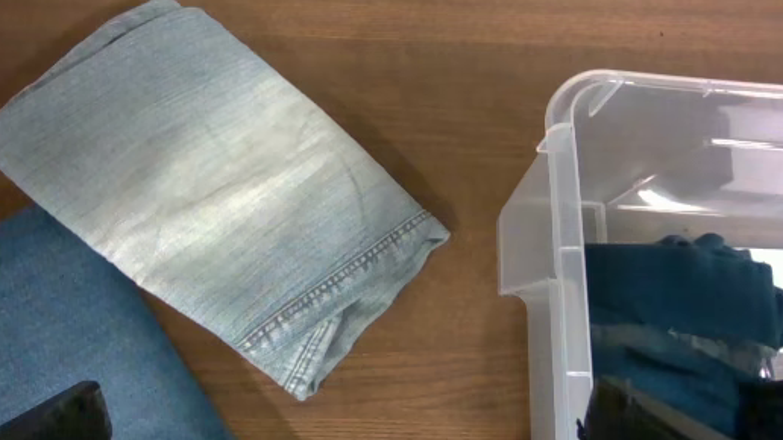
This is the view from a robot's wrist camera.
If the blue garment at (x=22, y=320) were pushed directly away from the centre of the photo, which way would it move in the image, right or left? Format: JSON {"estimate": "left"}
In a selfie-style mirrored version of this photo, is the light garment at (x=163, y=141) on the left side? Format: JSON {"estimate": "no"}
